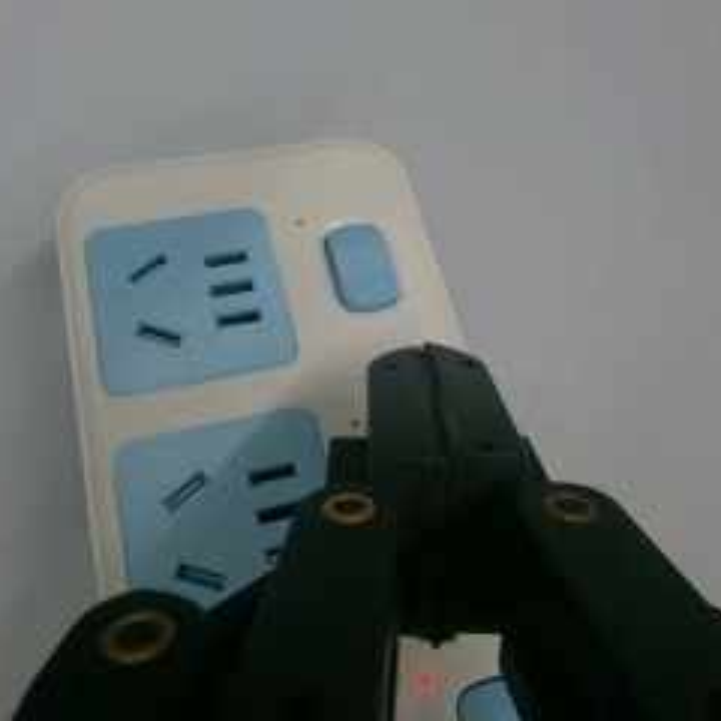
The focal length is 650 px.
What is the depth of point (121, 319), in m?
0.115
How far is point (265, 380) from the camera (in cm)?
11.5
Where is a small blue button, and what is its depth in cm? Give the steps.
Location: (362, 268)
Opposite edges: (335, 276), (390, 259)
Apparent size = √((390 − 335)² + (276 − 259)²) = 58 px
Actual size ≈ 1.1 cm
Depth = focal length × actual size / apparent size = 650 × 1.1 / 58 = 12.3 cm
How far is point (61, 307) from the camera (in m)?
0.146
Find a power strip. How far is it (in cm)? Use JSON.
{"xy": [250, 274], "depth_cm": 12.2}
